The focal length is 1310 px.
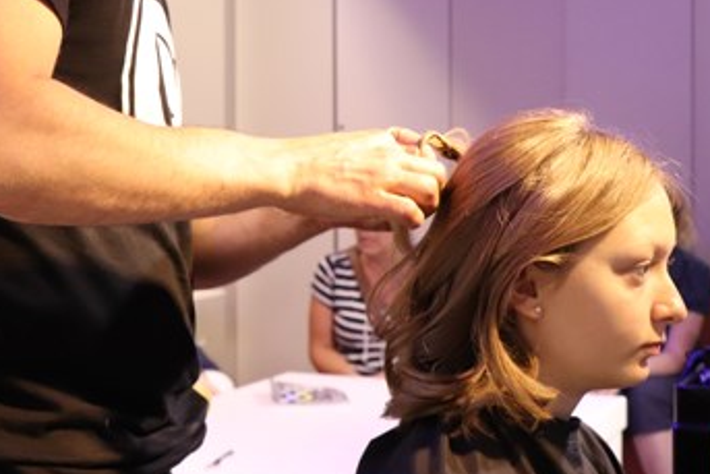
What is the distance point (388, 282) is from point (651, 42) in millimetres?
3721

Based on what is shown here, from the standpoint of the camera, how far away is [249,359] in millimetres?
5659

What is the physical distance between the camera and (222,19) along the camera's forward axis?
547cm

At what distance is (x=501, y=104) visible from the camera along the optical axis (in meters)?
5.15

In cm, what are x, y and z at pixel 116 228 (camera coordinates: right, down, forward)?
(-21, -1, 117)

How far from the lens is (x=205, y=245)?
4.69 feet

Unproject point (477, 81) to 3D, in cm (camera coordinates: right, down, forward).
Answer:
(48, -61, 517)

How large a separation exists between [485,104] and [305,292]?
3.61 feet

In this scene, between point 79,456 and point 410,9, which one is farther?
point 410,9

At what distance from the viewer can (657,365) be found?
163 inches

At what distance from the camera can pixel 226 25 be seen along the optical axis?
18.0 ft

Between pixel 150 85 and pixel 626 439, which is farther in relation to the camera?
pixel 626 439

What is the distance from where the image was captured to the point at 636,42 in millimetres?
4944

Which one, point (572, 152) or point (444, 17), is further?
point (444, 17)

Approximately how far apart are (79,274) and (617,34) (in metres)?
4.10

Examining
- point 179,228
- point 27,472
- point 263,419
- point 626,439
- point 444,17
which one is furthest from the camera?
point 444,17

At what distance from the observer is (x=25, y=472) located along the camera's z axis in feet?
3.64

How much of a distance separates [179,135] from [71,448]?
309 mm

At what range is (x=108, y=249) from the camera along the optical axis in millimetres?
1160

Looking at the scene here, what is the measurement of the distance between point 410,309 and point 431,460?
165 mm

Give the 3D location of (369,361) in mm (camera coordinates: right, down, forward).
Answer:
(43, 375, 3982)

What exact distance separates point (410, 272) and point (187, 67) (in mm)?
4305

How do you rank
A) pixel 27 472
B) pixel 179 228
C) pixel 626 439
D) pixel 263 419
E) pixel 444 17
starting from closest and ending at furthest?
pixel 27 472
pixel 179 228
pixel 263 419
pixel 626 439
pixel 444 17
